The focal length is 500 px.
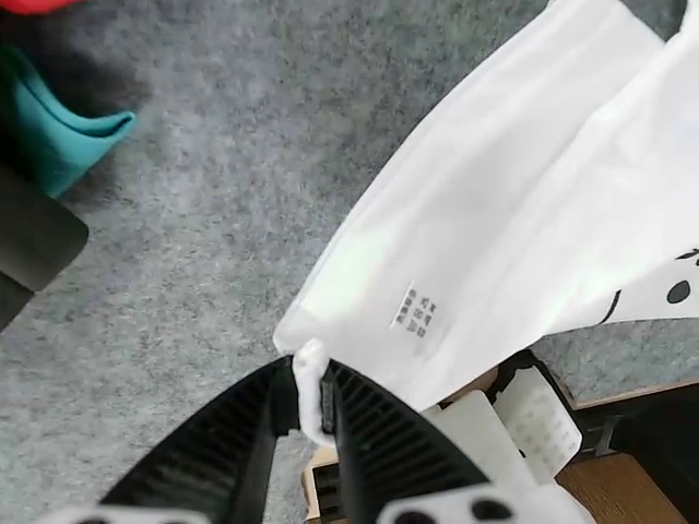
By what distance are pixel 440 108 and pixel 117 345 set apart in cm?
14.6

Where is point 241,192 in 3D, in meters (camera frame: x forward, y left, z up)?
(0.164, 0.032, 0.022)

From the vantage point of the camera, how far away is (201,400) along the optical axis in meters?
0.22

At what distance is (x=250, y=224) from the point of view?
0.17 m

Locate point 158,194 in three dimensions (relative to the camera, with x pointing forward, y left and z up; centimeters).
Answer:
(16.0, 5.8, 2.0)

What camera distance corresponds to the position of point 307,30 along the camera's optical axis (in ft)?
0.46

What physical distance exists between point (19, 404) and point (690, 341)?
0.31 metres

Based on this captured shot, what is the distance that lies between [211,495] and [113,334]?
0.13m

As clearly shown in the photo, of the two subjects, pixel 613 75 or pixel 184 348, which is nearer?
pixel 613 75

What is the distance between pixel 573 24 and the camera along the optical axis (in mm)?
149

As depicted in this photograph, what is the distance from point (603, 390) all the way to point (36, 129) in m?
0.27

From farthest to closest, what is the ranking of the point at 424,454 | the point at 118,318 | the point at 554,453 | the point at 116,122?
1. the point at 554,453
2. the point at 118,318
3. the point at 116,122
4. the point at 424,454

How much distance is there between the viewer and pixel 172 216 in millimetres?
165

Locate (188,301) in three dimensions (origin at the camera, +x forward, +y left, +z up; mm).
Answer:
(185, 56, -16)

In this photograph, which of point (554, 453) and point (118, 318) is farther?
point (554, 453)

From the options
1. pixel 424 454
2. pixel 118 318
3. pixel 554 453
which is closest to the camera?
pixel 424 454

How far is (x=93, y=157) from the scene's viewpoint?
0.14 metres

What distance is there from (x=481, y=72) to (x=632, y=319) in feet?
0.48

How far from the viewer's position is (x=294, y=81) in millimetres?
146

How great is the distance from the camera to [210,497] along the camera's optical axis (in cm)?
7.7

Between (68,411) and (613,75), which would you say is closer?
(613,75)

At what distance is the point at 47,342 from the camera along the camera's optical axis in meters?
0.19

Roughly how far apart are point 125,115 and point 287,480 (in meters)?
0.19
